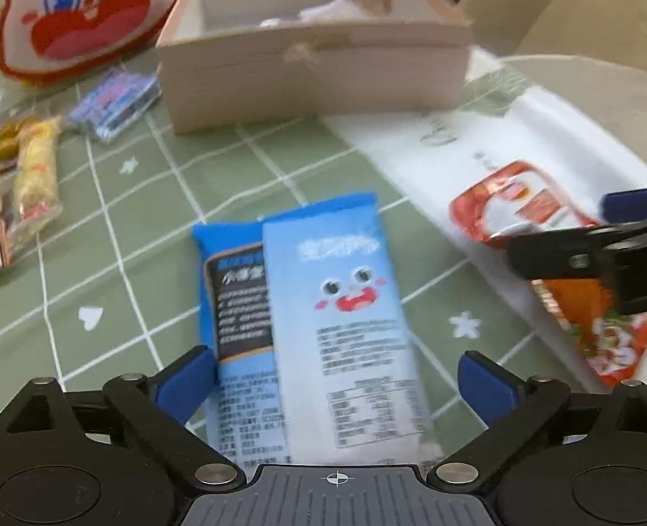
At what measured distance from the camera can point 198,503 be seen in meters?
0.054

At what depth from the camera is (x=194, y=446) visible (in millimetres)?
69

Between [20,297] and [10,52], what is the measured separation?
0.801 feet

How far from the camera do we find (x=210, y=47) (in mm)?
209

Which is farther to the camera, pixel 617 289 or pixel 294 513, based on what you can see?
pixel 617 289

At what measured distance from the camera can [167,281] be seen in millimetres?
188

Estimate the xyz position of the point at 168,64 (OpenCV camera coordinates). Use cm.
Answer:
(-9.4, -11.8, 21.2)

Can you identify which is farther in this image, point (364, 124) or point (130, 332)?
point (364, 124)

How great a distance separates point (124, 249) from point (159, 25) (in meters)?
0.276

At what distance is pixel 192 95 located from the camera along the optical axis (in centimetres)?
23.3

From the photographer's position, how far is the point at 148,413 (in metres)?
0.077

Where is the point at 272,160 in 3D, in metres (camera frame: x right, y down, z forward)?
(-0.030, -0.060, 0.236)

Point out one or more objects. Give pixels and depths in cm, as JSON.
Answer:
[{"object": "light blue snack packet", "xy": [340, 311], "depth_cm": 15.7}, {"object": "green checked tablecloth", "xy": [116, 278], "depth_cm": 19.1}, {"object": "pouch", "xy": [515, 206], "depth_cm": 18.5}]

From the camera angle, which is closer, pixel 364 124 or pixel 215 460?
pixel 215 460

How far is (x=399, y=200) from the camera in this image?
21.5cm

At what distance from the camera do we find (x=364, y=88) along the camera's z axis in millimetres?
246

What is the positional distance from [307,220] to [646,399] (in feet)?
0.487

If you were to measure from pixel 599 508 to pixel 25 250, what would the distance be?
281 millimetres
